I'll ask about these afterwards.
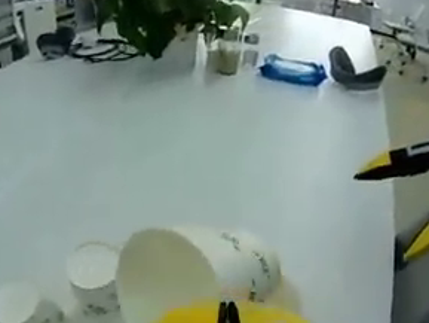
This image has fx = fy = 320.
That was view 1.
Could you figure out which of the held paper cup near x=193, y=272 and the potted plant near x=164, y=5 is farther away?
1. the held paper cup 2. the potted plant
2
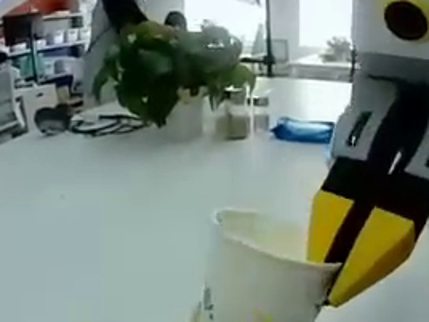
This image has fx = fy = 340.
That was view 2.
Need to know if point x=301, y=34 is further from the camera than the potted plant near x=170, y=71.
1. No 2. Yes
2
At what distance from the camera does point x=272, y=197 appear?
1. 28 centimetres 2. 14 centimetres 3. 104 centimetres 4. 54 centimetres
4
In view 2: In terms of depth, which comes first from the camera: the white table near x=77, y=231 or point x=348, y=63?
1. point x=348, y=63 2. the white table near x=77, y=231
2
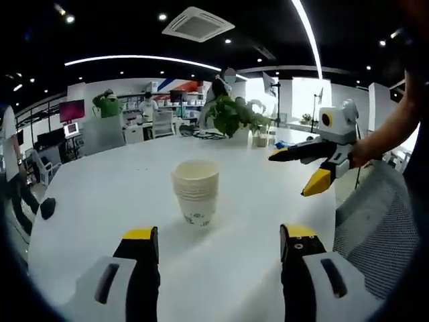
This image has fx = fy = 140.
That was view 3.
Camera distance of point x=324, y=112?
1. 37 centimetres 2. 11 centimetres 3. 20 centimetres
3
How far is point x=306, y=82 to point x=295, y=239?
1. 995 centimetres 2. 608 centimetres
2
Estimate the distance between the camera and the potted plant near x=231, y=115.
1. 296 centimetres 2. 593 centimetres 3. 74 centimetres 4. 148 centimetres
3
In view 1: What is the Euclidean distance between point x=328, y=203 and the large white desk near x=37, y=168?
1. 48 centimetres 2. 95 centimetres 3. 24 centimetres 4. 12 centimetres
1
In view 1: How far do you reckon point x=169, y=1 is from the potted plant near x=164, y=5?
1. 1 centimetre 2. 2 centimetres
2
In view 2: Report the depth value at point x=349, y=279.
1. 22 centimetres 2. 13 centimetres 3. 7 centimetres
2
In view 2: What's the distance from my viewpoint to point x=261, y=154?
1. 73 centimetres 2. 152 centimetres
1
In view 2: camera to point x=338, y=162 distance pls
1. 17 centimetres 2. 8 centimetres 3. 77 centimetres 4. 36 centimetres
1
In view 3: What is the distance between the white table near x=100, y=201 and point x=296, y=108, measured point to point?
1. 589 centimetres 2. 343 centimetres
1
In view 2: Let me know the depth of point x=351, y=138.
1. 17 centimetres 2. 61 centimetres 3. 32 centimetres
1
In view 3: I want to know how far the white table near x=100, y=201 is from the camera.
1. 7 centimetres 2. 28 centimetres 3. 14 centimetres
2
